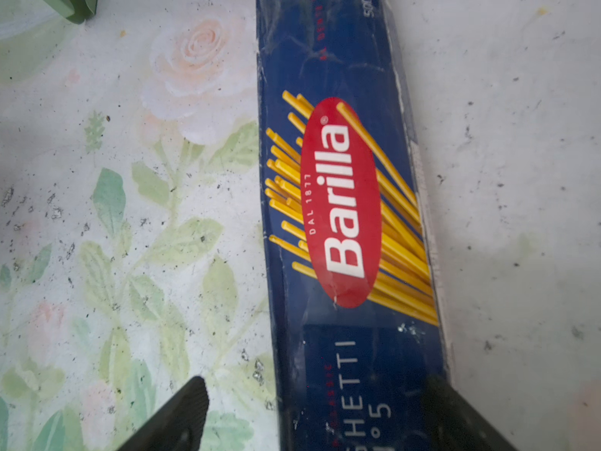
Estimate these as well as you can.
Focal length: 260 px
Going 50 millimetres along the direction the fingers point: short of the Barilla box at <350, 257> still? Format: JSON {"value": false}
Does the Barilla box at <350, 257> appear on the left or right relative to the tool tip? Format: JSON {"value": "right"}
